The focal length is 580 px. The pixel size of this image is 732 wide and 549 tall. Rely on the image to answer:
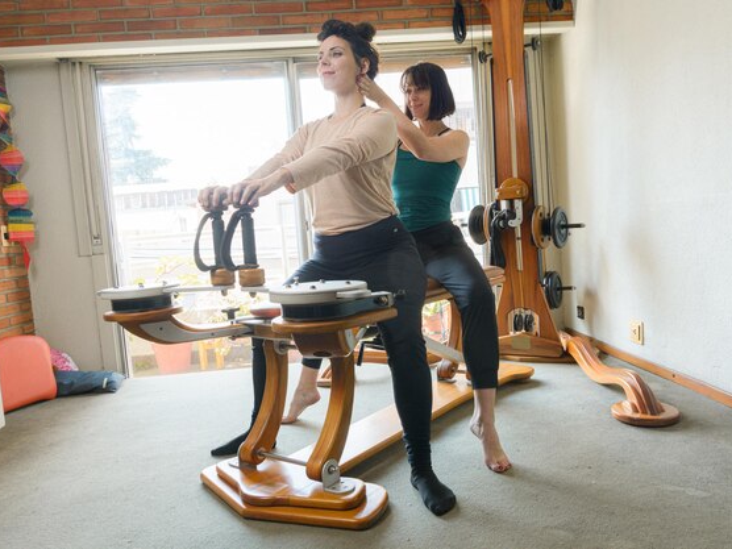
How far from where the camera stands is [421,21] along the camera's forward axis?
11.7 ft

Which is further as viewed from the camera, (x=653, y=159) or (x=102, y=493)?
(x=653, y=159)

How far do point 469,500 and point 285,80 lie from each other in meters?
3.01

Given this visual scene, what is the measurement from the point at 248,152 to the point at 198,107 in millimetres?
427

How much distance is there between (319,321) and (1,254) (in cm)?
288

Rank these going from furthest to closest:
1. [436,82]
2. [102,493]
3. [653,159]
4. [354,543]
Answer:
[653,159] > [436,82] > [102,493] > [354,543]

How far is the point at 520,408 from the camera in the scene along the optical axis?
2.42 meters

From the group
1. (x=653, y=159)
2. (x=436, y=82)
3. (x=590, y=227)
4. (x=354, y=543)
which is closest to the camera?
(x=354, y=543)

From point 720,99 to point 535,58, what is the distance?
1.80 metres

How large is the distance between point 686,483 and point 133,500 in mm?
1606

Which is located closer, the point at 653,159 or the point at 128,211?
the point at 653,159

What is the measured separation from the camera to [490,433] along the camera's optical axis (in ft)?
6.08

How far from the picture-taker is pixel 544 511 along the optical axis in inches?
59.5

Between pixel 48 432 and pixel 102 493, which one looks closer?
pixel 102 493

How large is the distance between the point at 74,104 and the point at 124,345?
153 centimetres

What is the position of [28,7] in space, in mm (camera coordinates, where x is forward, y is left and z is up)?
(3457, 1978, 1566)

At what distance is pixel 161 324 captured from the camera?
5.48 ft

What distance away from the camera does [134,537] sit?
153 cm

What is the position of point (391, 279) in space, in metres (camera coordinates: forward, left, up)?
(1.67, -0.07, -0.02)

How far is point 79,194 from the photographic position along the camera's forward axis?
12.0 ft

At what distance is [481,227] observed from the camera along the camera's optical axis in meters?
3.28

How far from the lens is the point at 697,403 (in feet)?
7.59

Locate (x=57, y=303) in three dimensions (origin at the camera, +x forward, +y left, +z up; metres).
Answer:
(3.68, 1.93, -0.18)
